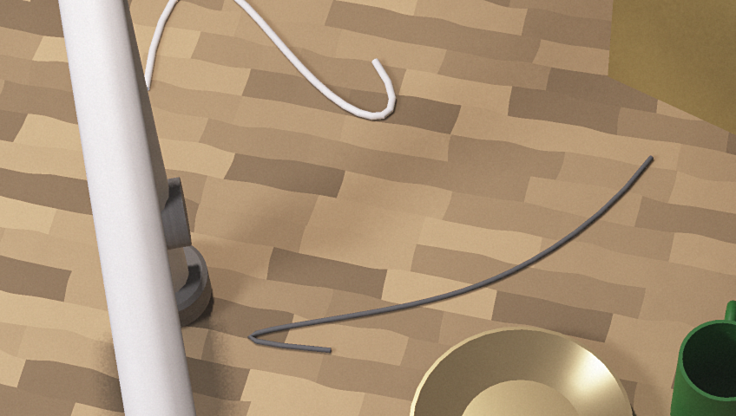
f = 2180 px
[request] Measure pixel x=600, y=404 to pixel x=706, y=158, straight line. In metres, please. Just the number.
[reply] 0.26
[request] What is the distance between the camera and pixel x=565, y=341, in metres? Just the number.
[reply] 1.77
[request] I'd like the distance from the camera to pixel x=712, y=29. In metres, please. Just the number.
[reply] 1.78
